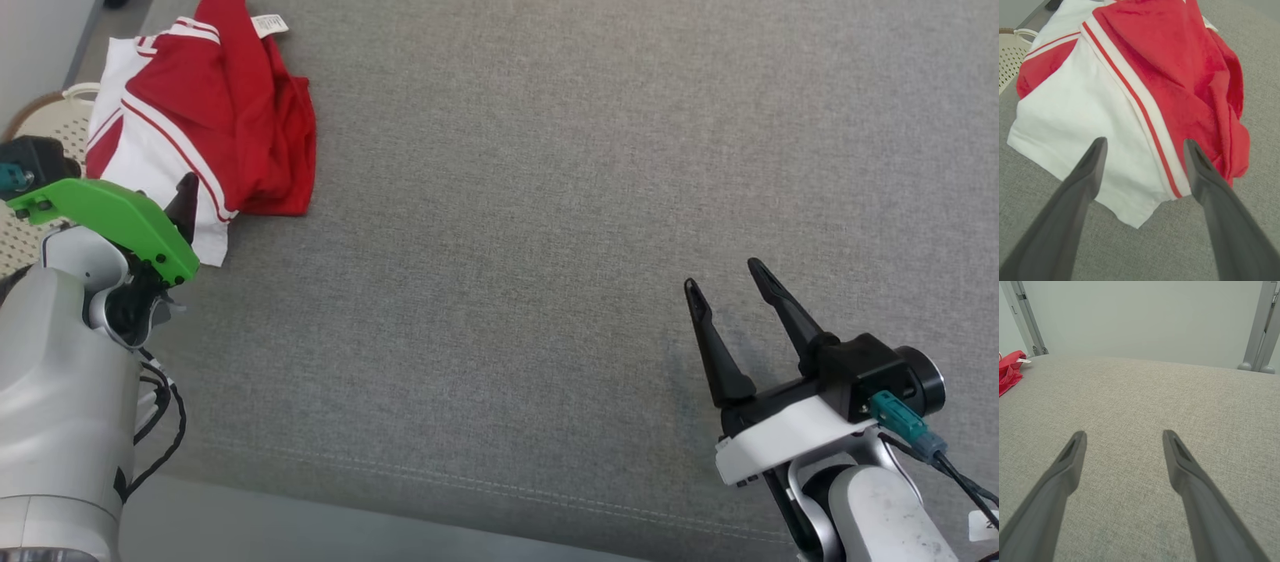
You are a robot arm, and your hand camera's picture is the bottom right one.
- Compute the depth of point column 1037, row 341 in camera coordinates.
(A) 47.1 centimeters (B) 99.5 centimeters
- B
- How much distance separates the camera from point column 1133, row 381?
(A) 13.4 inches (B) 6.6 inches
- A
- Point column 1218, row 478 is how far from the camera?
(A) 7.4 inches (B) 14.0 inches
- A
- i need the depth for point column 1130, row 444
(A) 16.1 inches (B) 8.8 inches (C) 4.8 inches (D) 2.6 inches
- B
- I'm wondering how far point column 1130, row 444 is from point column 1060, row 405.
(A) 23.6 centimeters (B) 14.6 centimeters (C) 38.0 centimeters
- B
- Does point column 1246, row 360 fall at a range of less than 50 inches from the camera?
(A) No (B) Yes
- B
